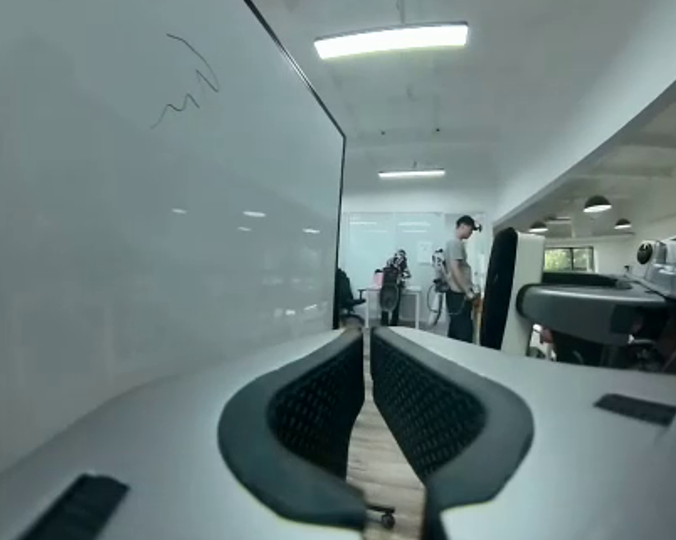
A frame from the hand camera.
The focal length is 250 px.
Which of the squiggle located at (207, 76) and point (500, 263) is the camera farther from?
The squiggle located at (207, 76)
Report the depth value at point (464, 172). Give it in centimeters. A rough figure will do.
Approx. 483 cm
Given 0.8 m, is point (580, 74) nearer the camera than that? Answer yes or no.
No
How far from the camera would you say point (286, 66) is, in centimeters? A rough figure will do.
Approx. 56 cm
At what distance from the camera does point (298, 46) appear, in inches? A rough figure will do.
Approx. 85 in
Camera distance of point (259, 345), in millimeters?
Approx. 632 mm
